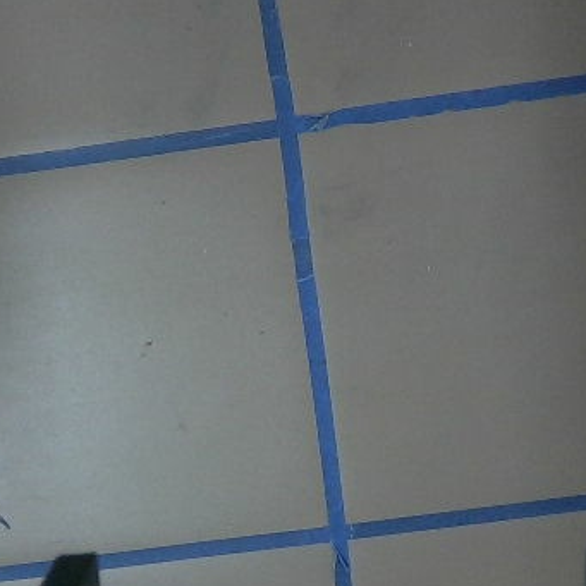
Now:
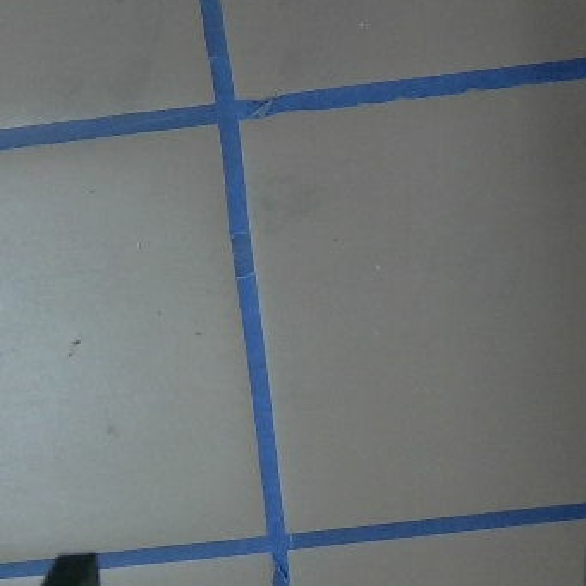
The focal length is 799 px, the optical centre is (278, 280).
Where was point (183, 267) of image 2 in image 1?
[247, 271]
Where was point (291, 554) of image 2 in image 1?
[351, 544]
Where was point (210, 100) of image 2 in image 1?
[272, 116]
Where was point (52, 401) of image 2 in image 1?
[125, 400]
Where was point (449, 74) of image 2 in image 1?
[491, 88]
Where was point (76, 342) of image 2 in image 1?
[148, 344]
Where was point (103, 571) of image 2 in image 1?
[173, 563]
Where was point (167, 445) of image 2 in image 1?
[233, 440]
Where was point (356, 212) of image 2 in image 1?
[408, 216]
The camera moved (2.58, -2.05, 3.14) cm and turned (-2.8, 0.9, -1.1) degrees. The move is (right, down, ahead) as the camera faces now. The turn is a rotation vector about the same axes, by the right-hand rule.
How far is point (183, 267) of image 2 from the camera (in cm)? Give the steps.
Match in image 1: (247, 271)
Lens distortion: small
Corrected for the turn = (247, 271) rotated by (2.8, -0.9, 1.1) degrees = (235, 231)
Shift in x = 235 - 183 = 52 px
Pixels from centre = 235 - 278 = -43 px
Depth = (focal length × move right - pixels from centre × move ahead) / shift = (799 × 2.58 - (-43) × 3.14) / 52 = (2061.42 - (-135.02)) / 52 = 2196.44 / 52 = 42.2 cm
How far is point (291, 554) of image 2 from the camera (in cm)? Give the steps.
Match in image 1: (351, 544)
Lens distortion: small
Corrected for the turn = (351, 544) rotated by (2.8, -0.9, 1.1) degrees = (333, 502)
Shift in y = 502 - 554 = -52 px
Pixels from centre = 502 - 280 = 222 px
Depth = (focal length × move down - pixels from centre × move ahead) / shift = (799 × (-2.05) - 222 × 3.14) / (-52) = (-1637.95 - 697.08) / (-52) = -2335.03 / (-52) = 44.9 cm
